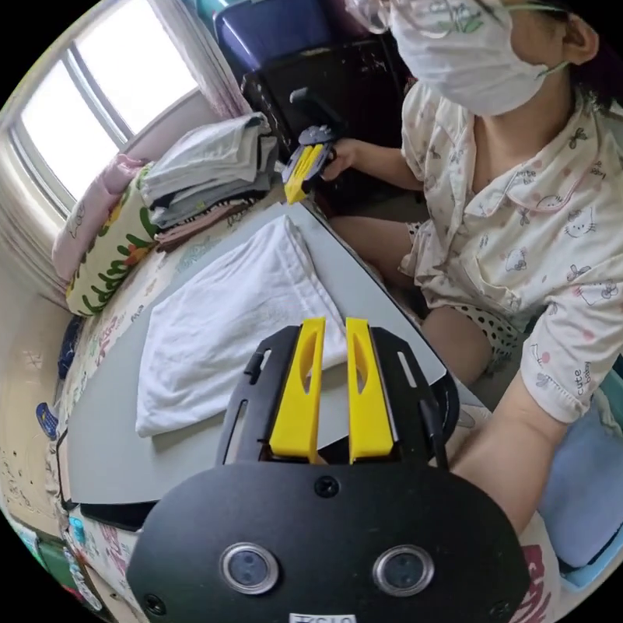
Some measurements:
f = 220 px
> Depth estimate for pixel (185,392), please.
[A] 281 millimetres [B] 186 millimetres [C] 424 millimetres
C
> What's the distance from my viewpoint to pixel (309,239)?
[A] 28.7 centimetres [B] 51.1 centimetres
B
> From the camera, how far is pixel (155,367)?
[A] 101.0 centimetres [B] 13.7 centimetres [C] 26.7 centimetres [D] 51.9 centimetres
D
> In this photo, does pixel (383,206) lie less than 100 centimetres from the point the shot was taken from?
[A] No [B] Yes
A
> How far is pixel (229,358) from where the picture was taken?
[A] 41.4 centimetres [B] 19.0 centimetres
A
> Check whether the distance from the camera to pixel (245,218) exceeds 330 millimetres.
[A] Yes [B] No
A
